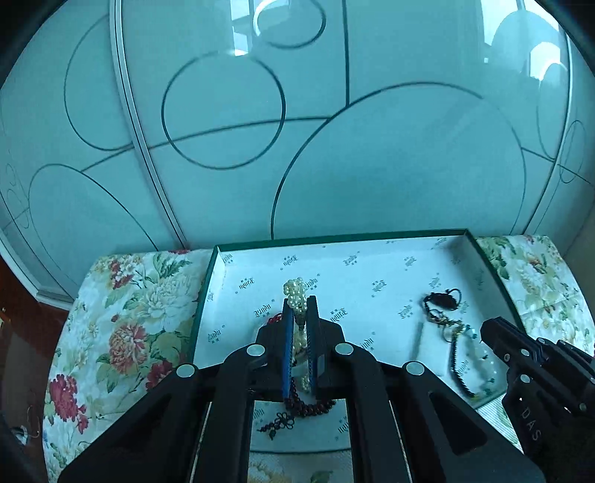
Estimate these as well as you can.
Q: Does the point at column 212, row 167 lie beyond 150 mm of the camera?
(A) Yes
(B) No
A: (A) Yes
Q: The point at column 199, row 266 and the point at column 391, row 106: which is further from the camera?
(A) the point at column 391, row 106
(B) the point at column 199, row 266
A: (B) the point at column 199, row 266
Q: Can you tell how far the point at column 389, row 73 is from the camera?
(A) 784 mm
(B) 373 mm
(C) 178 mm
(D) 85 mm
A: (C) 178 mm
